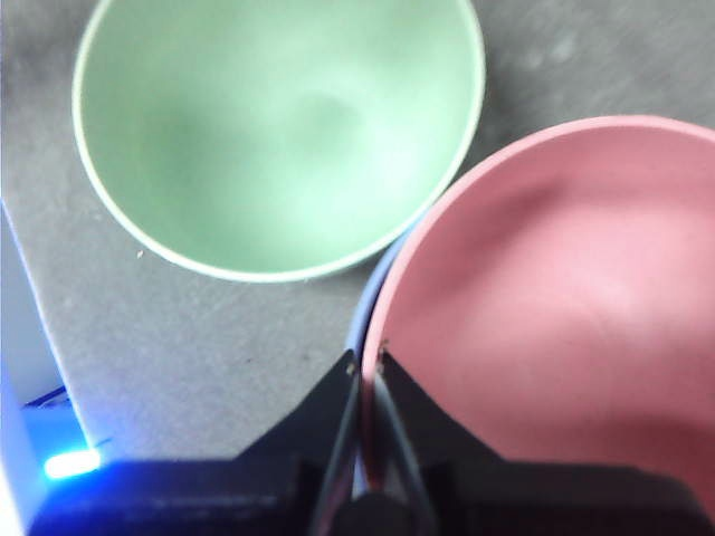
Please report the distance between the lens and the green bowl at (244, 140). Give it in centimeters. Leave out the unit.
25.1
